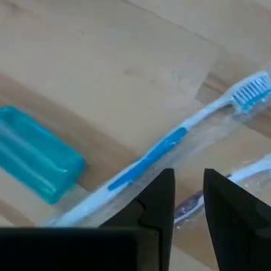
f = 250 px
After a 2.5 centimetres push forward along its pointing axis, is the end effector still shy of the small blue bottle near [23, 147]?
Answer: Yes.
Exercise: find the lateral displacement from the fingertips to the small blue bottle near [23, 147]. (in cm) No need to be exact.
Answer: From here, 10 centimetres left.
